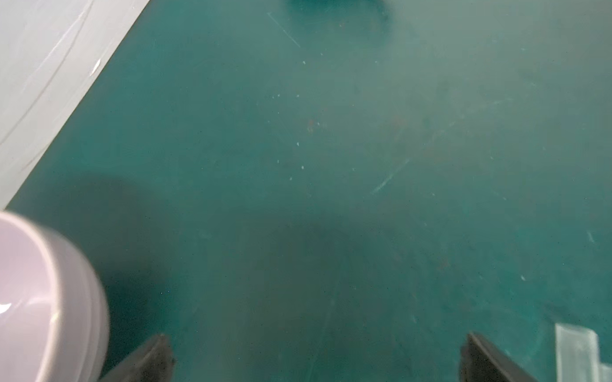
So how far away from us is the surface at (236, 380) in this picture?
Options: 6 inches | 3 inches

6 inches

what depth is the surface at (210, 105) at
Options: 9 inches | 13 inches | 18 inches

9 inches

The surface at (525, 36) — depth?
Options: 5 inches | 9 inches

9 inches

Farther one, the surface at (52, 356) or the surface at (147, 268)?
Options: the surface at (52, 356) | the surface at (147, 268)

the surface at (147, 268)

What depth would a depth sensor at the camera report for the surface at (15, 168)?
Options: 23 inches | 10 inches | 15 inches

10 inches

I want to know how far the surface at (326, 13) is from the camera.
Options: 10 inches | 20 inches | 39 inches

10 inches

